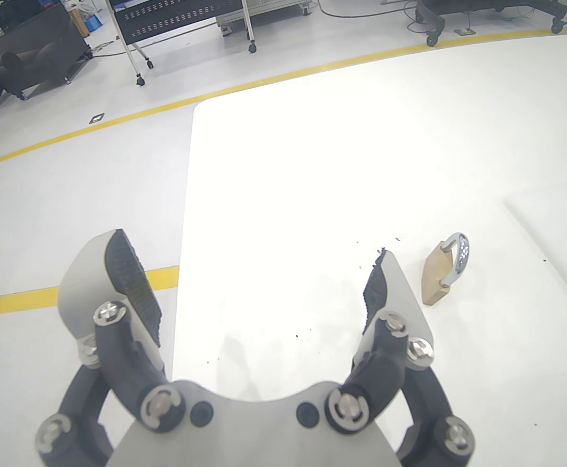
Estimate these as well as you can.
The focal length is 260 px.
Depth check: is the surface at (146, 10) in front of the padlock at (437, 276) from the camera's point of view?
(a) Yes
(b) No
(b) No
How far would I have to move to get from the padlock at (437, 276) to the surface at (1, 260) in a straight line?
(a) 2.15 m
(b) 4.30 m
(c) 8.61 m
(a) 2.15 m
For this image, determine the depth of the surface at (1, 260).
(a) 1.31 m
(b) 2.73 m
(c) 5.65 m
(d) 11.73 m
(a) 1.31 m
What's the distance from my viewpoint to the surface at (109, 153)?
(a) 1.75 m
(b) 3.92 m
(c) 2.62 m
(a) 1.75 m
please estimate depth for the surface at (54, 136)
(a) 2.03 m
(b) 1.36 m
(a) 2.03 m
